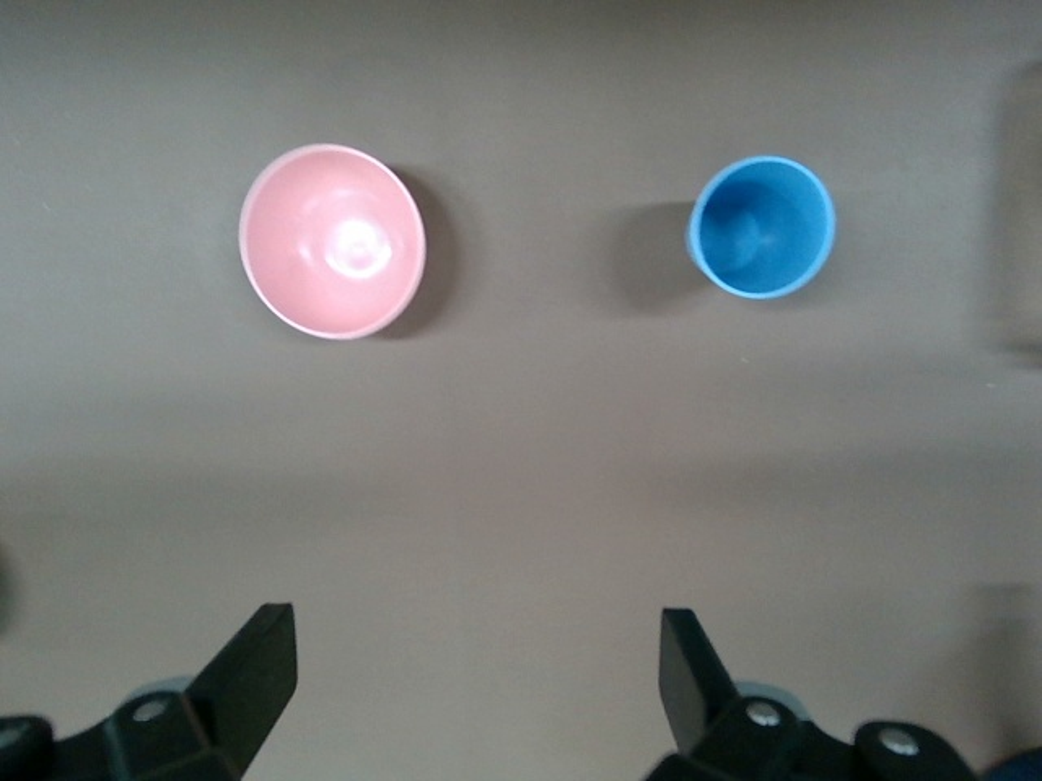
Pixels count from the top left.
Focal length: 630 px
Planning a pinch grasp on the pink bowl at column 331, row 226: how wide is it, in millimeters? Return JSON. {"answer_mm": 134}
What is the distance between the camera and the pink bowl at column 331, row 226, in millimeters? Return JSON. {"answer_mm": 489}
